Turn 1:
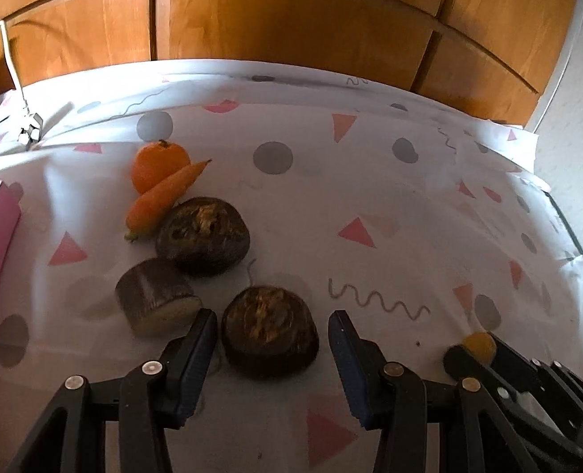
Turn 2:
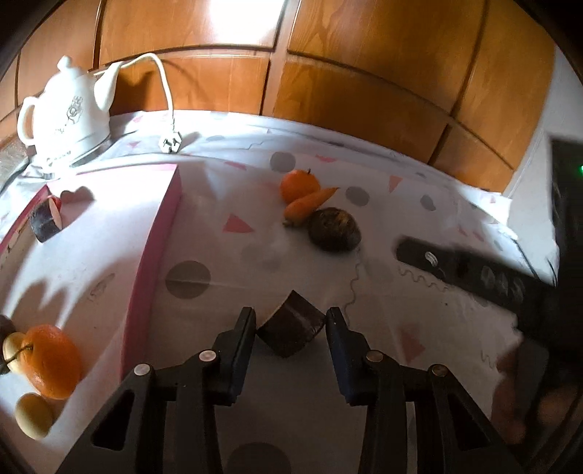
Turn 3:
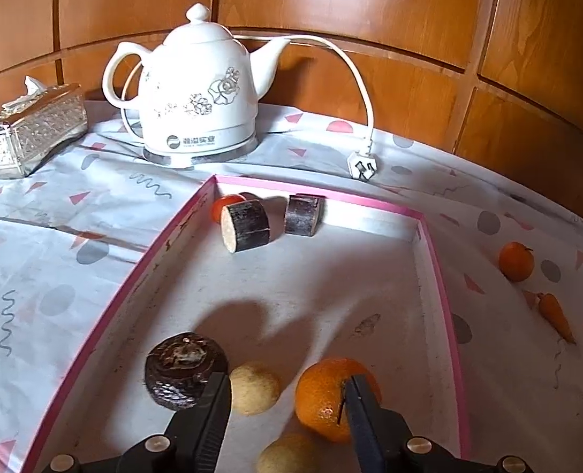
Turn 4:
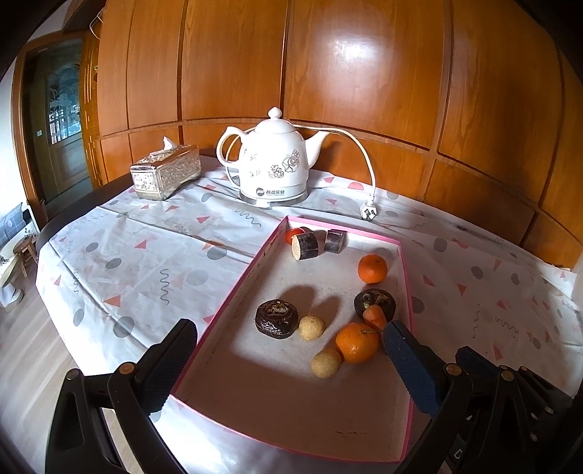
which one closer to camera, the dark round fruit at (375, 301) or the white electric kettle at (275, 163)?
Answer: It looks like the dark round fruit is nearer.
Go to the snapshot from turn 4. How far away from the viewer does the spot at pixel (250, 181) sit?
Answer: Depth: 417 millimeters.
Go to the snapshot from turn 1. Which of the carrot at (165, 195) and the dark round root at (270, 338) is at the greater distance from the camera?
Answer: Probably the carrot.
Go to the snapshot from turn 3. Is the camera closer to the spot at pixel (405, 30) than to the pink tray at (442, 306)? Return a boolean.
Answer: False
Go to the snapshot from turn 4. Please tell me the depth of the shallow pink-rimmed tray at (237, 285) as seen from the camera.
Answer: Somewhere near 226 millimeters.
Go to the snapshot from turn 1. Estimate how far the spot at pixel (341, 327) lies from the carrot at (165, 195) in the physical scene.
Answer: I get 107 millimeters.
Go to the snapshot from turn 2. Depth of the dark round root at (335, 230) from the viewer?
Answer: About 173 millimeters.
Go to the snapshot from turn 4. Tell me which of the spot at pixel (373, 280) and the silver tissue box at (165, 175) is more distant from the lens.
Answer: I think the silver tissue box at (165, 175).
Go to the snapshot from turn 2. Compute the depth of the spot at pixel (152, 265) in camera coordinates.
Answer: Around 121 millimeters.
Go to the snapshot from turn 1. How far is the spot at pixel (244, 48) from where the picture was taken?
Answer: Around 282 millimeters.
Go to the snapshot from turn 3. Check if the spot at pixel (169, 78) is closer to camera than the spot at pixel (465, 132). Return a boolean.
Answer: True
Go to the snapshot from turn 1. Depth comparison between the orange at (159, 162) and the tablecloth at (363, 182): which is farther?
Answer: Farther: the tablecloth
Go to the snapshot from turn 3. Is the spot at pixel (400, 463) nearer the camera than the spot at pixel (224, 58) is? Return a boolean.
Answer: True
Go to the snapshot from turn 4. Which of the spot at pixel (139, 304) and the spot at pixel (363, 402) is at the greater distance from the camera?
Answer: It would be the spot at pixel (139, 304).
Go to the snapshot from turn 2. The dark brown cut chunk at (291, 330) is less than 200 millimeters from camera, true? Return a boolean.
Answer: True
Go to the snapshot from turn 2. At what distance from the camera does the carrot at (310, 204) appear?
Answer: It's roughly 188 millimeters from the lens.
